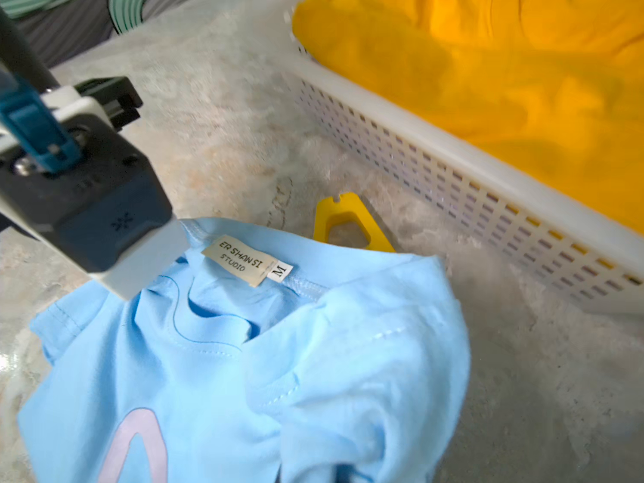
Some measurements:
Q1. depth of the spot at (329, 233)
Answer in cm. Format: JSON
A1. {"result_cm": 24.1}

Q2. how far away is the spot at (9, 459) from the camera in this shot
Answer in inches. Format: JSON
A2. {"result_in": 8.1}

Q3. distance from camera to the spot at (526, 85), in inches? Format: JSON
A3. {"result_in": 9.2}

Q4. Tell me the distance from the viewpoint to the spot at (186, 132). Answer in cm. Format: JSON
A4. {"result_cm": 30.9}

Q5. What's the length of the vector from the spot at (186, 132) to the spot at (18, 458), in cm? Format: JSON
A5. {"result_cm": 29.1}

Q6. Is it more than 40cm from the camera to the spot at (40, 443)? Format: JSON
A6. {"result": false}

